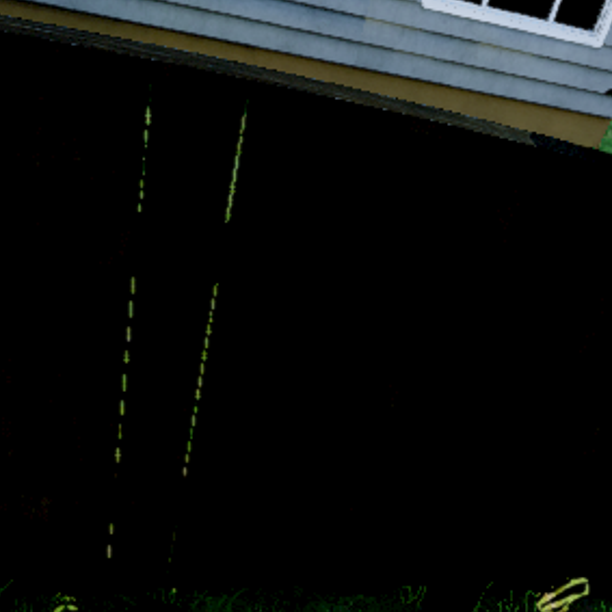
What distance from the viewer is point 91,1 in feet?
20.7

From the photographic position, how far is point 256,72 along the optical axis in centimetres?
153

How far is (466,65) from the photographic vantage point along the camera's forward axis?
684 centimetres

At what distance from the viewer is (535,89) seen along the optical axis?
23.1 feet

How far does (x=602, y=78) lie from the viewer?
6.99 m

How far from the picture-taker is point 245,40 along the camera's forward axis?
657 centimetres

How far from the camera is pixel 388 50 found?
6.71 metres

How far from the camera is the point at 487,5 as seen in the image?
256 inches

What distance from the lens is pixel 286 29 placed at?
654 centimetres
